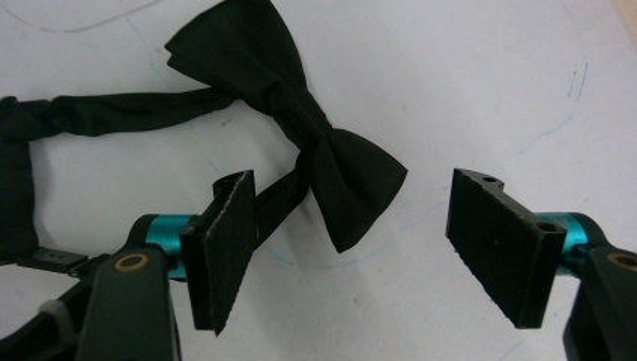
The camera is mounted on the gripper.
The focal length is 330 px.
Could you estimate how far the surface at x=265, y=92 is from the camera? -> Estimated at 11.3 cm.
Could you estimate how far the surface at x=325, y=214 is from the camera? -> Estimated at 12.0 cm.
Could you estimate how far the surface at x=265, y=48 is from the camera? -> Estimated at 11.6 cm.
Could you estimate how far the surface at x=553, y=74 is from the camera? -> Estimated at 15.4 cm.
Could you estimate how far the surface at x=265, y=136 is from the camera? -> Estimated at 13.2 cm.
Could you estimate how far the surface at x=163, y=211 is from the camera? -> Estimated at 12.5 cm.
